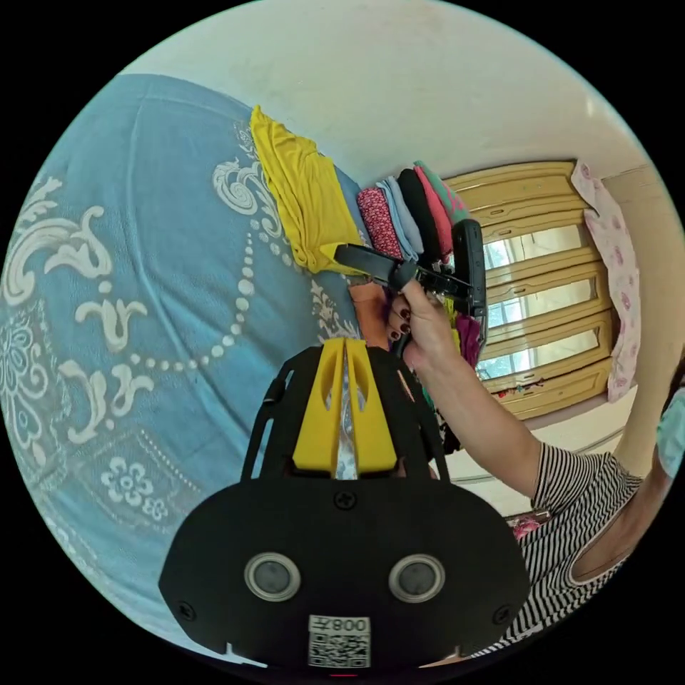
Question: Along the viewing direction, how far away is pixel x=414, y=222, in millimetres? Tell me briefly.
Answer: From the lens, pixel x=414, y=222 is about 755 mm away.

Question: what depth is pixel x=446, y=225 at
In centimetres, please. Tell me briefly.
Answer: Relative to the camera, pixel x=446, y=225 sits at a depth of 75.6 cm.

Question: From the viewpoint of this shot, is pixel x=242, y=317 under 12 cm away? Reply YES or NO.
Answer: NO

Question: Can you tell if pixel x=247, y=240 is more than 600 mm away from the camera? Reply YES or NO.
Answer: NO

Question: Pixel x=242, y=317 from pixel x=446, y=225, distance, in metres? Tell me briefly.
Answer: The direct distance between pixel x=242, y=317 and pixel x=446, y=225 works out to 0.955 m.

